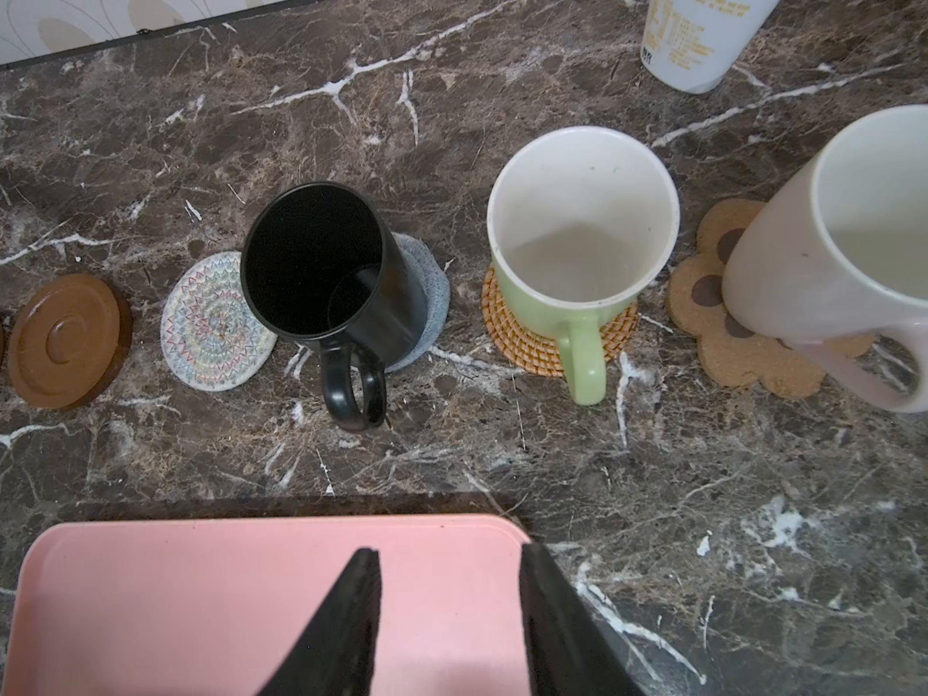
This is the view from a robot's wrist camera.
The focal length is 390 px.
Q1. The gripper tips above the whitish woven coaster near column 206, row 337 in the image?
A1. No

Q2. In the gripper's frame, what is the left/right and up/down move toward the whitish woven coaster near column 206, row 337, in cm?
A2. Left 19.6 cm, then down 4.6 cm

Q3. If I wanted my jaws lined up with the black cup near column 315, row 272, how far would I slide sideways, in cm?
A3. Left 9.2 cm

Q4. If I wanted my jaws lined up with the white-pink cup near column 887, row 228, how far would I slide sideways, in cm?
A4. Right 22.0 cm

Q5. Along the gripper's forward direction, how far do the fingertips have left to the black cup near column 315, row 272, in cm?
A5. 19.3 cm

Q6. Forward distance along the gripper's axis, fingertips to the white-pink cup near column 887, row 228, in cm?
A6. 14.0 cm

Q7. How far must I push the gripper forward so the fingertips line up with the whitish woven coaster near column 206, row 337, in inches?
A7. 8.5 in

